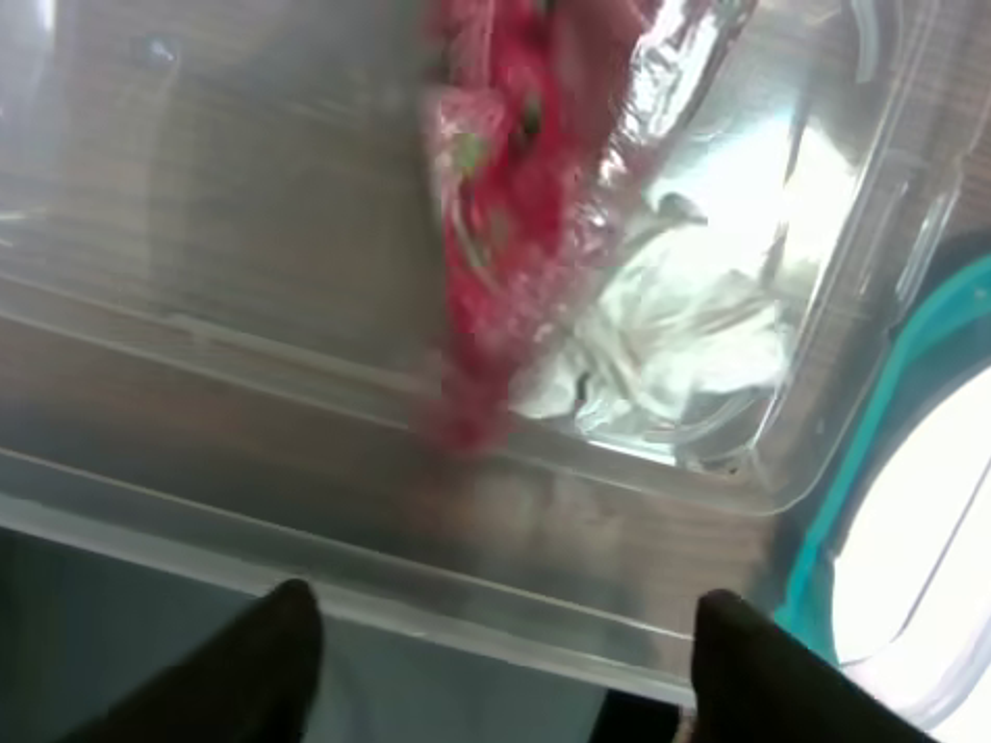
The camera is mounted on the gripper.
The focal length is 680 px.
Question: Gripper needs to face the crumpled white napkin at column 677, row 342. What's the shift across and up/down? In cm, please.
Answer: 4.2 cm right, then 0.6 cm up

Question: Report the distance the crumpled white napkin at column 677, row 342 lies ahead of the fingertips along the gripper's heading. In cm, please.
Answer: 8.3 cm

